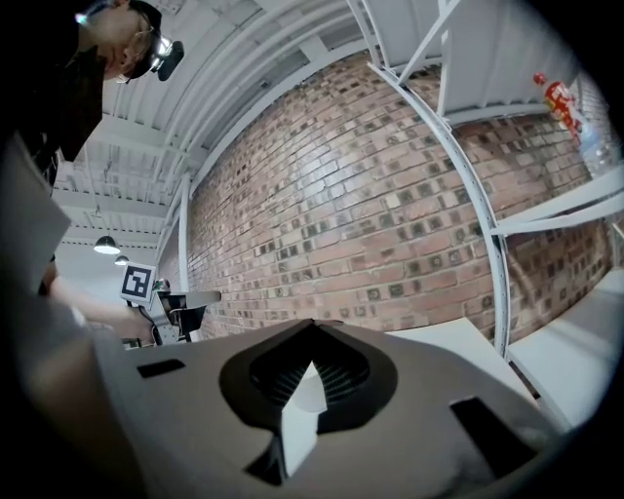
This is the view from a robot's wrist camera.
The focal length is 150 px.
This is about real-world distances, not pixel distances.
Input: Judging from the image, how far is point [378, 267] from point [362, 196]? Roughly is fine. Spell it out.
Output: twenty-seven centimetres
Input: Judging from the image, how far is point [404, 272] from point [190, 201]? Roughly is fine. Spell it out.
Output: two hundred forty-nine centimetres
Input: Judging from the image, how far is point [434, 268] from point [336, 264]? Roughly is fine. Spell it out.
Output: thirty-five centimetres
